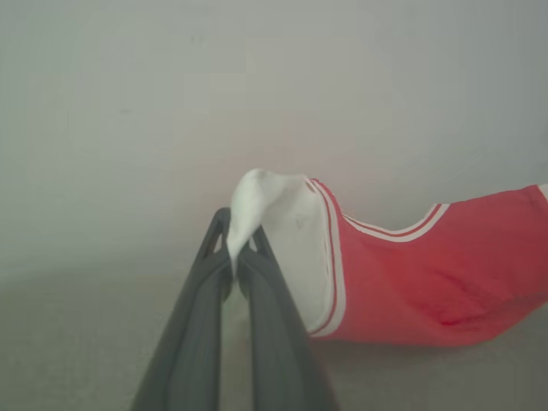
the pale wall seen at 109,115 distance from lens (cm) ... 35.8
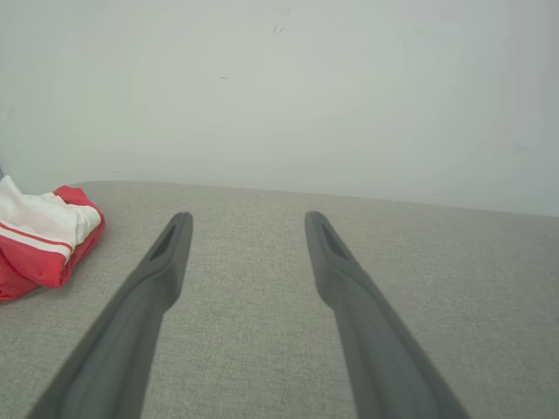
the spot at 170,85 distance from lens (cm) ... 57.4
